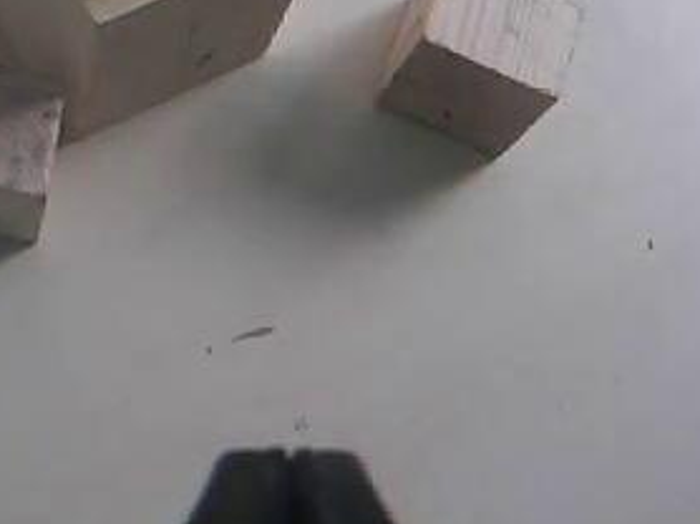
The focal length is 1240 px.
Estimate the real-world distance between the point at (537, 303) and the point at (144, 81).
About 15.2 cm
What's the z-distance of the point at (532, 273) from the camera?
About 42.9 cm
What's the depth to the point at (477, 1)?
About 39.9 cm
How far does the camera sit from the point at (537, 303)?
About 42.6 cm
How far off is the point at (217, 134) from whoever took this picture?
About 41.3 cm
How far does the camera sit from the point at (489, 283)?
About 42.4 cm
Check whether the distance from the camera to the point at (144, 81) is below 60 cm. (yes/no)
Yes
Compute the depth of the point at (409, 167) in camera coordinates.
About 43.0 cm
